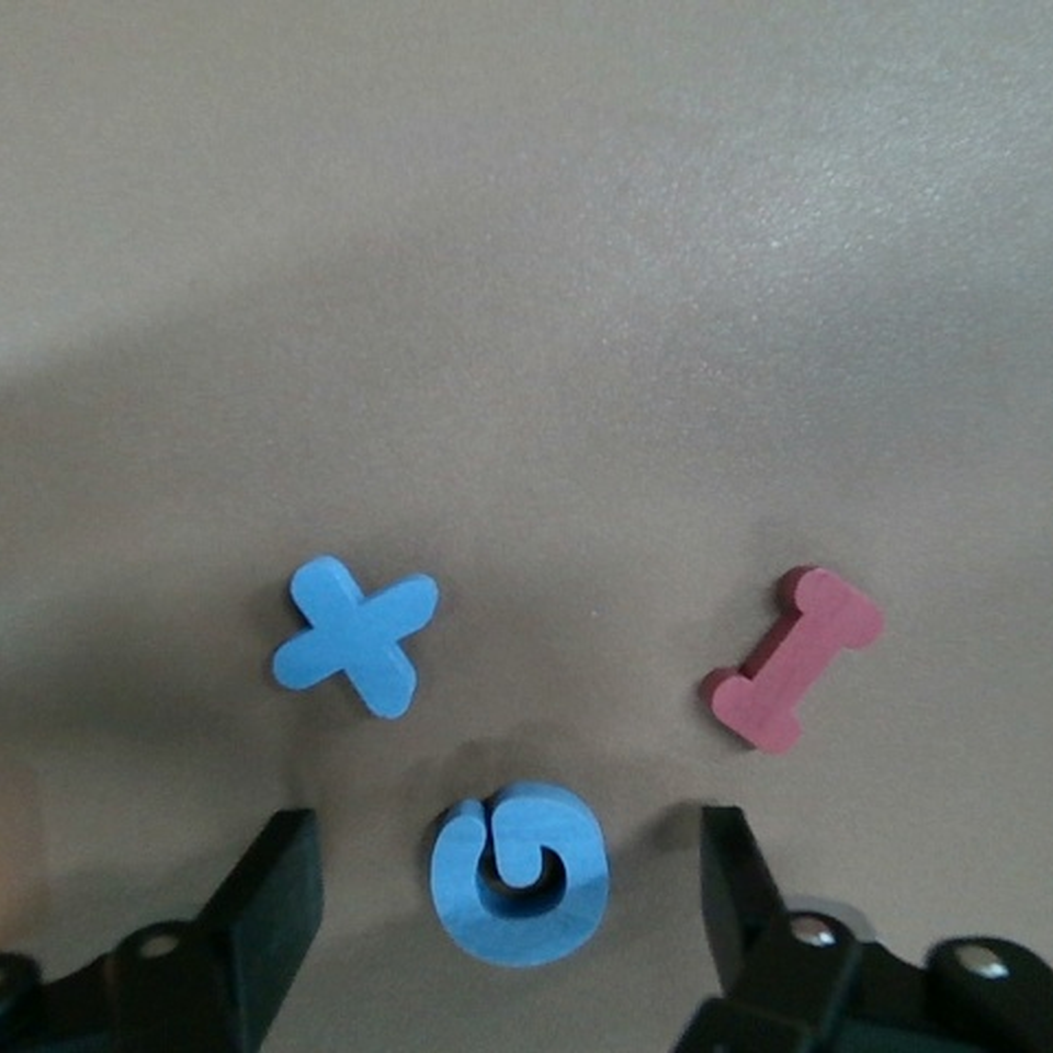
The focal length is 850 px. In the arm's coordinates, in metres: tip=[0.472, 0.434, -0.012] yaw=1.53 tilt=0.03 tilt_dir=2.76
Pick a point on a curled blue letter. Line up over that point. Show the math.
Curled blue letter: at (521, 872)
Spot straight below the gripper: (508, 838)
Error right in the picture ~ 0.003 m
Error up in the picture ~ 0.000 m
Picture right, in the arm's axes = (cos(yaw), sin(yaw)) = (cos(1.53), sin(1.53)) = (0.041, 0.999)
Picture up, in the arm's axes = (-sin(yaw), cos(yaw)) = (-0.999, 0.041)
Move = error right * picture right + error up * picture up = 0.003 * (0.041, 0.999) + 0.000 * (-0.999, 0.041) = (0.000, 0.003) m
Target = tip + move = (0.472, 0.434) + (0.000, 0.003) = (0.472, 0.437) m
Distance to move = sqrt(0.000**2 + 0.003**2) = 0.003 m
Already lined up (within 0.02 m)? 0.003 < 0.02, so yes
